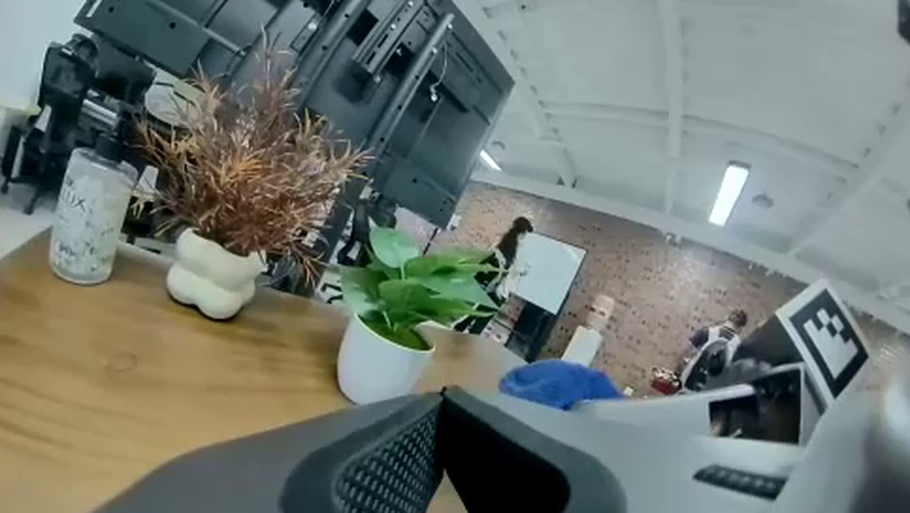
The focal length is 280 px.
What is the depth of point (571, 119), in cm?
271.1
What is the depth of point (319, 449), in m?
0.064
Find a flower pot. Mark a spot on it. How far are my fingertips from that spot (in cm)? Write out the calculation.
Where the fingertips would meet: at (455, 387), depth ≈ 11.0 cm
Flower pot: at (379, 370), depth ≈ 26.0 cm
Ahead = object depth - fingertip depth = 26.0 - 11.0 = 15.0 cm
Right of the fingertips ≈ -6.2 cm
Down from the fingertips ≈ 5.6 cm
Total distance = √(ahead² + right² + down²) = √(15.0² + (-6.2)² + 5.6²) = 17.2 cm
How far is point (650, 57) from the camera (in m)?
1.556
